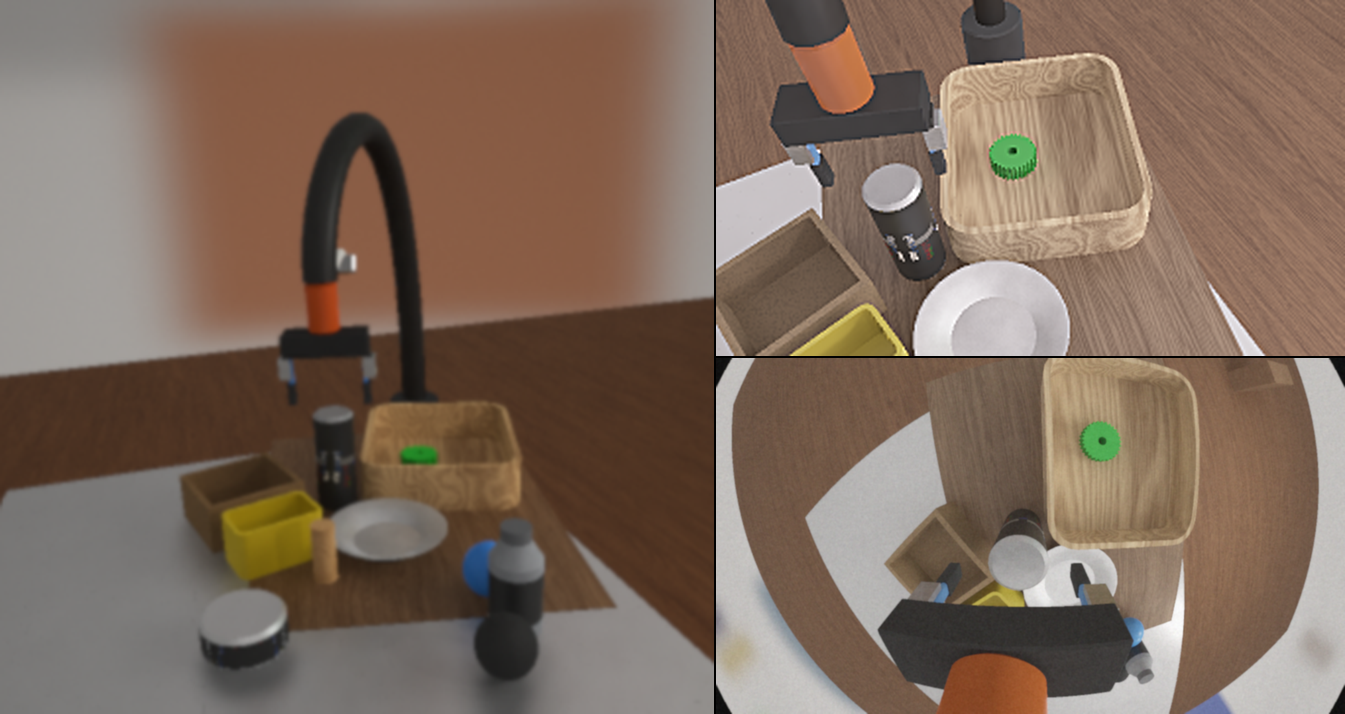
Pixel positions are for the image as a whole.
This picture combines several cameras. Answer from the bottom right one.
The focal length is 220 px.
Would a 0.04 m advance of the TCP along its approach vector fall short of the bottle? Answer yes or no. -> yes
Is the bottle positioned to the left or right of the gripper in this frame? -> right
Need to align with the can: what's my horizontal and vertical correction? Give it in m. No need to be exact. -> 0.00 m to the right / 0.01 m up
